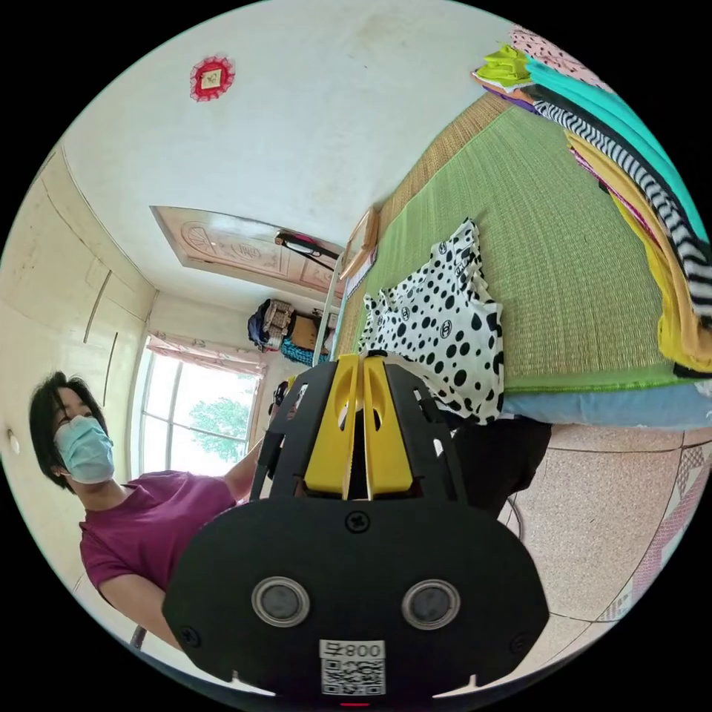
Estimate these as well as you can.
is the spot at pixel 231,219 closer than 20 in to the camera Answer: no
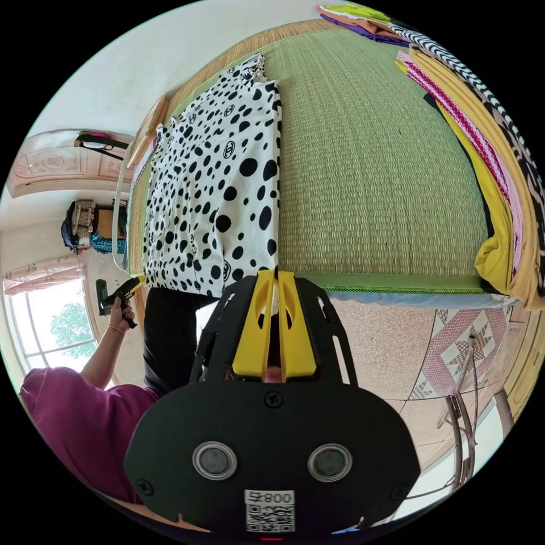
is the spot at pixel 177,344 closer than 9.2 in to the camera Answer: no
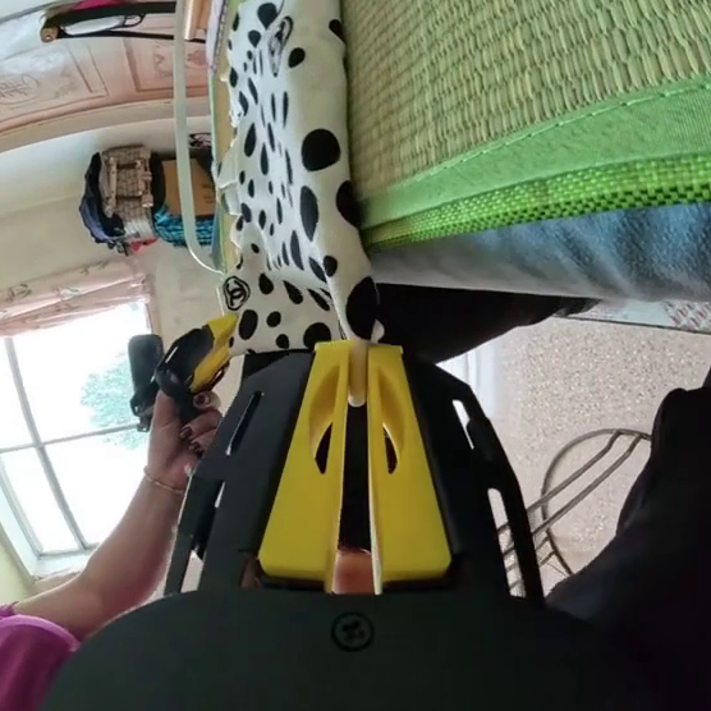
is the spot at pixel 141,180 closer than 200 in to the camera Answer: yes
